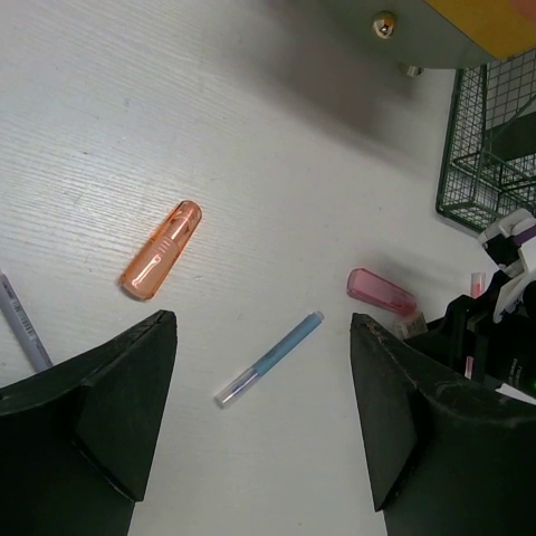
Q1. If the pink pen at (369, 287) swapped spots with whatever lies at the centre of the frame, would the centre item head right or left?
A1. right

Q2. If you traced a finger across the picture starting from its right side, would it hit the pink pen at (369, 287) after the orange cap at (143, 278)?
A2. no

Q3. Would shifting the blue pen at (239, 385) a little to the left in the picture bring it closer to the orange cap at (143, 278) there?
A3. yes

